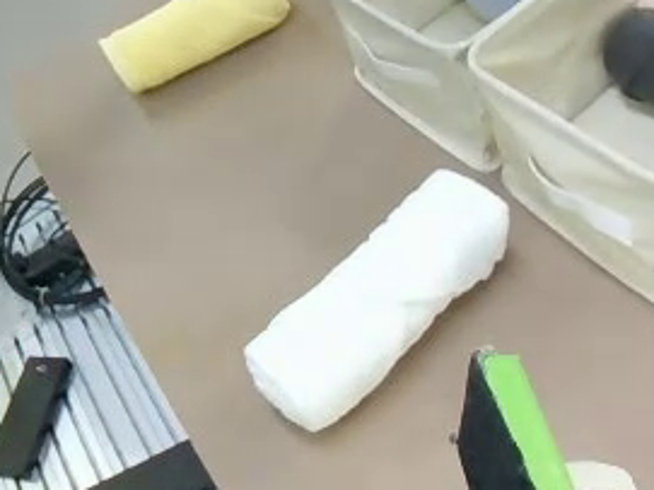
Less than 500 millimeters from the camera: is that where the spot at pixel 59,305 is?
No.
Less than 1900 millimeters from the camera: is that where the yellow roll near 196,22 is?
Yes.
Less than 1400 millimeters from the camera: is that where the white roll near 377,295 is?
Yes.
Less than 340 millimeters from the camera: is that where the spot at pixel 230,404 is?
No.
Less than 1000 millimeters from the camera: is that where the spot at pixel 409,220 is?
Yes.
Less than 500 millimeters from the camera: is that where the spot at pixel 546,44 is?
No.
